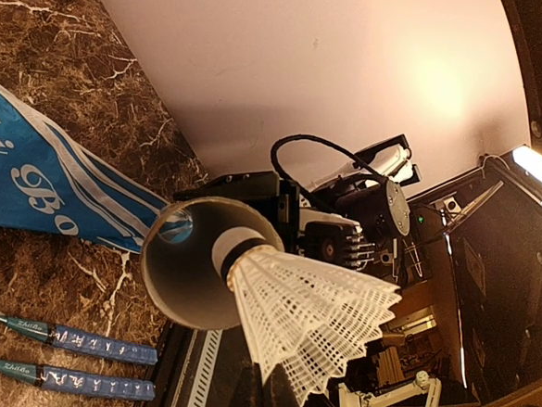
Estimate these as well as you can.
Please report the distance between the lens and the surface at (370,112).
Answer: 78.2 centimeters
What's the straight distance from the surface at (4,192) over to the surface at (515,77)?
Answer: 113.0 centimeters
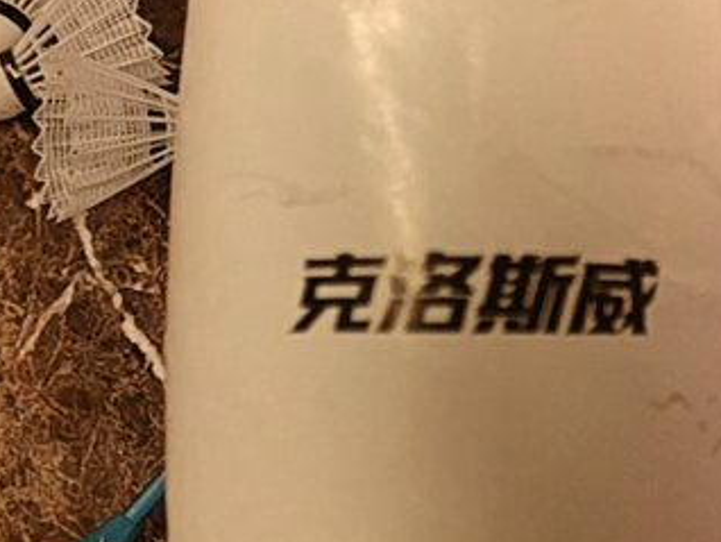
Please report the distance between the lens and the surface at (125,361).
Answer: 26.0 centimeters
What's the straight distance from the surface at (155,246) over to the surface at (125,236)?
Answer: 1.2 centimeters
